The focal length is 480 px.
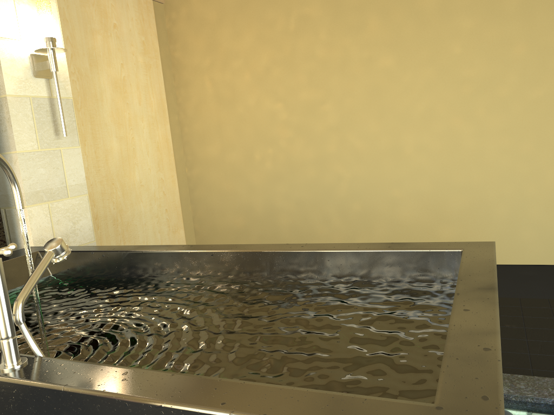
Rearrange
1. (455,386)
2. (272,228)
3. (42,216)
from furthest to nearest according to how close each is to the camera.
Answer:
(272,228)
(42,216)
(455,386)

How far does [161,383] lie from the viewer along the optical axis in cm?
84

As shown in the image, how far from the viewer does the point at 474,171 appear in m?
3.66

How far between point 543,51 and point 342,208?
188 cm

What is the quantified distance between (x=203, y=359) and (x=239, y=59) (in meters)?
3.52

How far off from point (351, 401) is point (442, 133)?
3309 millimetres

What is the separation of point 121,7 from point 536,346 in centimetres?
381

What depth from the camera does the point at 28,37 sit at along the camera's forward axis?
9.05ft

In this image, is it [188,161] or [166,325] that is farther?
[188,161]

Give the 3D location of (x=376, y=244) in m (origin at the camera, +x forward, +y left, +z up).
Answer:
(1.67, -0.35, -0.15)

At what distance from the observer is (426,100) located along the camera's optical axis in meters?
3.72

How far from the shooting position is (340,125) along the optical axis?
4.02 m

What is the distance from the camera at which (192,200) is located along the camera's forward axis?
4736mm

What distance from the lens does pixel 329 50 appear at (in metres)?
3.95

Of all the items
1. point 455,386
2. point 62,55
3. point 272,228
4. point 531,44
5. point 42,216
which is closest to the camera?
point 455,386

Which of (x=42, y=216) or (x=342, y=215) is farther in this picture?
(x=342, y=215)

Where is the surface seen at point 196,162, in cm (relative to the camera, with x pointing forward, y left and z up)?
(464, 78, 36)

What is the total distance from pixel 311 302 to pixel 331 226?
8.96 ft

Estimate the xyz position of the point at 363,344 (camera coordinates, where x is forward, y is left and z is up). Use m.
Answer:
(1.17, -0.21, -0.35)

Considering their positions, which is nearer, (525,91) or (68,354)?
(68,354)

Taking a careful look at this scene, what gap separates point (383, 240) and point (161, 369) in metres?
3.10

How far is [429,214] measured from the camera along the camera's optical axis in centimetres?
385

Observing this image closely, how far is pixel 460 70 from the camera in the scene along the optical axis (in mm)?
3588
